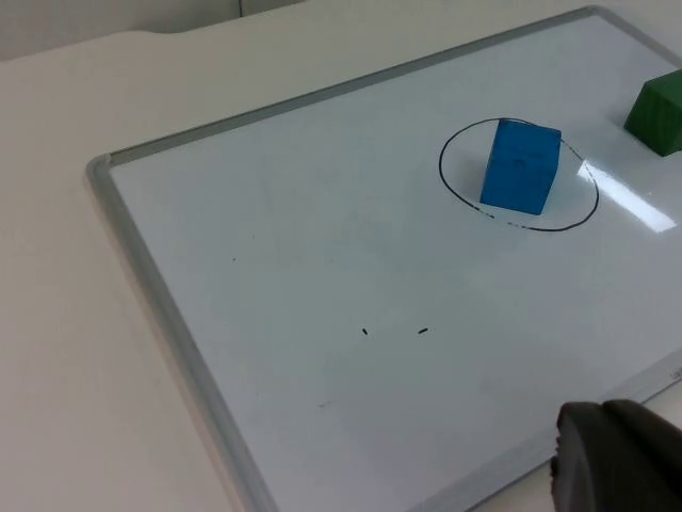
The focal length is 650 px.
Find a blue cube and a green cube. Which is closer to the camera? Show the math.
Blue cube: pixel (524, 155), depth ≈ 49.9 cm
Green cube: pixel (654, 120), depth ≈ 57.3 cm
Compare the depths: 49.9 < 57.3
Closer: blue cube
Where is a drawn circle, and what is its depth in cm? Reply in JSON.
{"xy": [488, 210], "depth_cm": 53.3}
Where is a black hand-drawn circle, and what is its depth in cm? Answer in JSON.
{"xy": [522, 226], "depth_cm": 52.2}
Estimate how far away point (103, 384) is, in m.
0.42
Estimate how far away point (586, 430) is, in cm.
10.5
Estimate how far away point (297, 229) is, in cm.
51.3
